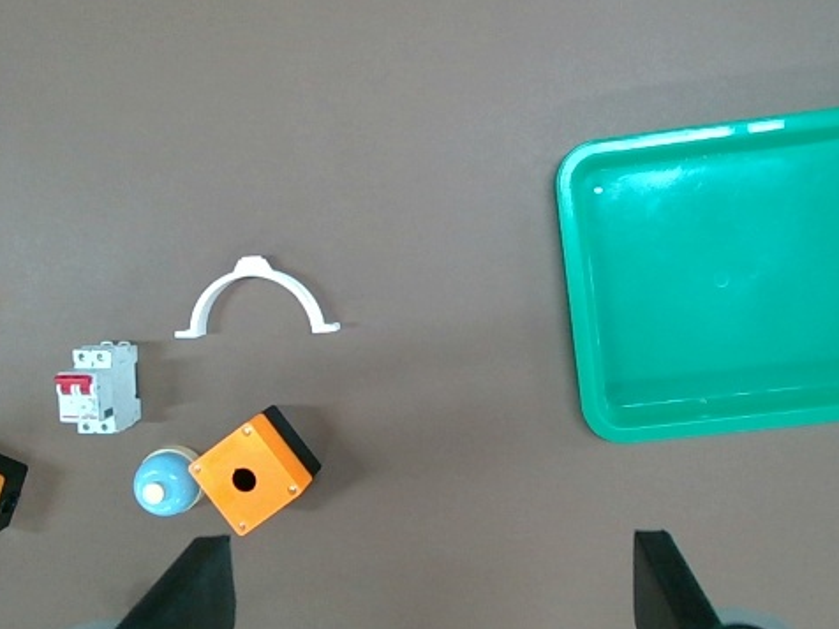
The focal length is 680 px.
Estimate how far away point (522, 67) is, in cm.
59.7
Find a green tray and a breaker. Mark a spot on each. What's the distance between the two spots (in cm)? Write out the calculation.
Green tray: at (765, 268), depth ≈ 60.1 cm
Breaker: at (96, 392), depth ≈ 58.9 cm
Gap across the image ≈ 59.6 cm
Depth gap = 60.1 - 58.9 = 1.2 cm
Straight-line distance = √(gap across the image² + depth gap²) = √(59.6² + 1.2²) = 59.6 cm
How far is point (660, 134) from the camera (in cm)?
57.7
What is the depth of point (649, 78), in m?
0.590
